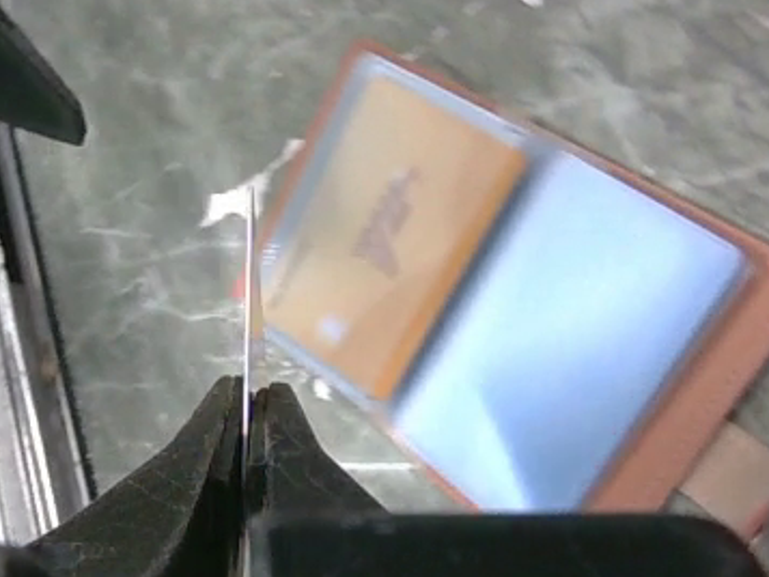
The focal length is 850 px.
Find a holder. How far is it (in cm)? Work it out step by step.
Pixel: (530, 308)
Opposite edges: (422, 465), (589, 151)
Apparent span = sqrt((589 - 422)^2 + (465 - 151)^2) = 356 px
Actual span ≈ 10.1 cm
Depth = focal length * actual span / apparent span = 850 * 10.1 / 356 = 24.1 cm
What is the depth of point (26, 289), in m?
0.424
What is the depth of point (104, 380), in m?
0.374
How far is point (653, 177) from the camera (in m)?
0.225
